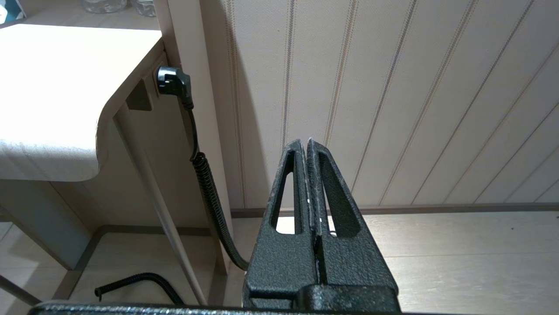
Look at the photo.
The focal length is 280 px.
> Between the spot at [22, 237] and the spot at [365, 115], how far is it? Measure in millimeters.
Looks like 1237 millimeters.
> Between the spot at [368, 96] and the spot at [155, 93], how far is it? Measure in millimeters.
Looks like 518 millimeters.
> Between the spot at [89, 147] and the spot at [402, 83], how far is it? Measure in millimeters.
Looks like 658 millimeters.
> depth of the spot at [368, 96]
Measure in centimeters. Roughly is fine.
70 centimeters.
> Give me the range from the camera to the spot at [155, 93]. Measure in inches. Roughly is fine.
Roughly 14 inches.
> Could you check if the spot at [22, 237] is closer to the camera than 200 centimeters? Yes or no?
yes
